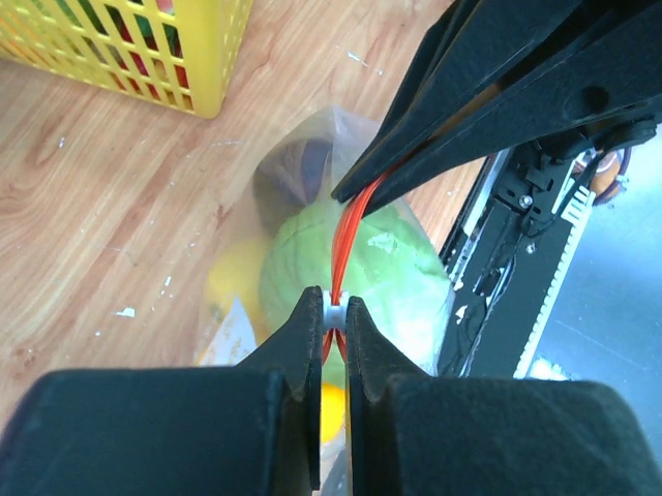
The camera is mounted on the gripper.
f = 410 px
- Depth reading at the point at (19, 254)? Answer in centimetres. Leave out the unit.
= 33.2
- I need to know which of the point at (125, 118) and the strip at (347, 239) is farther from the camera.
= point at (125, 118)
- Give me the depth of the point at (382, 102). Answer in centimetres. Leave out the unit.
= 42.1
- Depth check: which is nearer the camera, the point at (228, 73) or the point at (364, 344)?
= point at (364, 344)
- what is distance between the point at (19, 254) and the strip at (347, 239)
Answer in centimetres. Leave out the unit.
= 33.2
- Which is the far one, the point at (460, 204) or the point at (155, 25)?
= point at (460, 204)
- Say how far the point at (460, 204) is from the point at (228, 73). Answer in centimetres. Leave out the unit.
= 26.0
